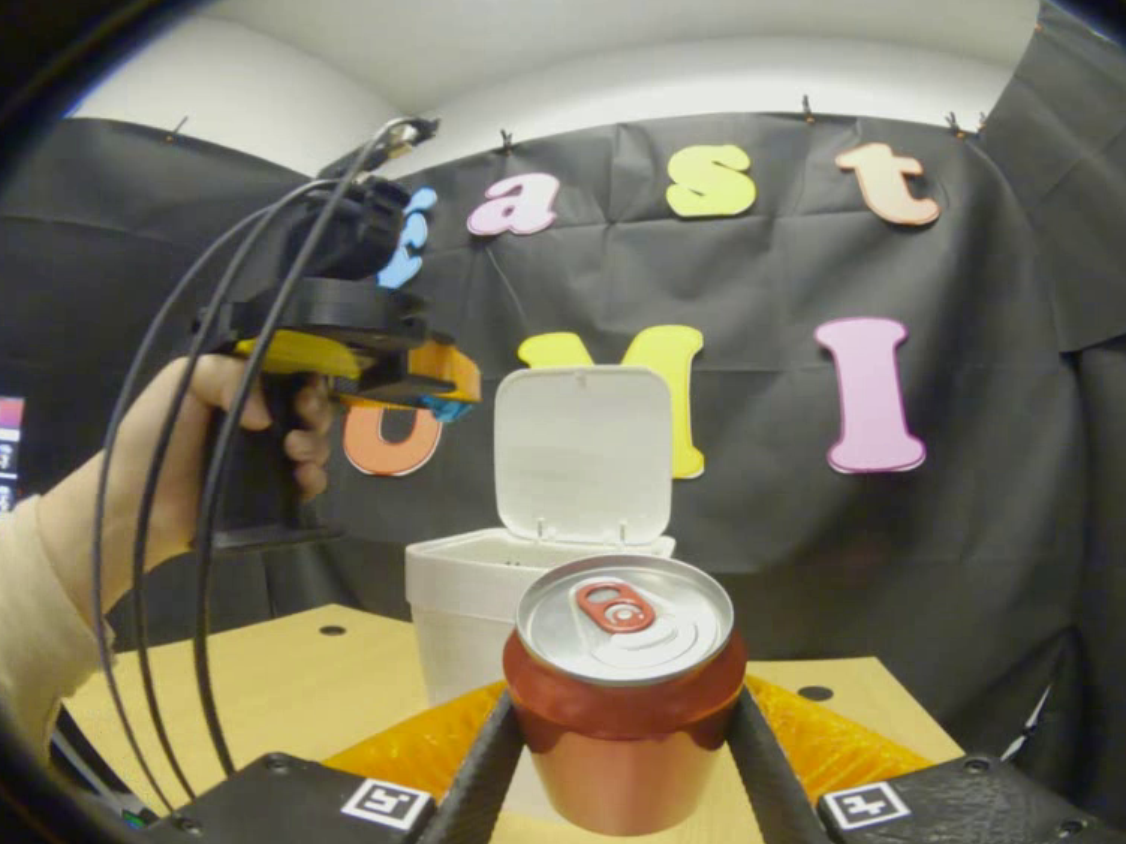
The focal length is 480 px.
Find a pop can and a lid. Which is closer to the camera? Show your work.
Pop can: pixel (623, 654), depth ≈ 10.8 cm
Lid: pixel (584, 418), depth ≈ 49.3 cm
Depths: 10.8 < 49.3
Closer to the camera: pop can
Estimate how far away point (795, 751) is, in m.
0.093
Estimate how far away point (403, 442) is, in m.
0.922
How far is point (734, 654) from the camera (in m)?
0.118
